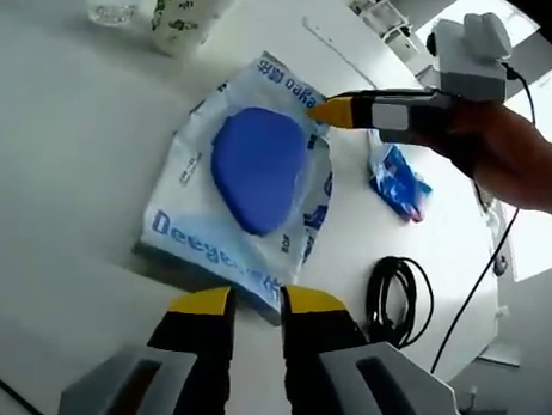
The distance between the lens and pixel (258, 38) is 25 cm.
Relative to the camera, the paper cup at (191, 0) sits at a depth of 12 cm.
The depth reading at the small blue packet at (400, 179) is 33 cm.
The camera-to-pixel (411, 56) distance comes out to 262 cm.
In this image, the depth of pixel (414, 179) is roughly 33 cm.
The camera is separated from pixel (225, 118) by 17 cm.
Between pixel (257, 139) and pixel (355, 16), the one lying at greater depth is pixel (355, 16).
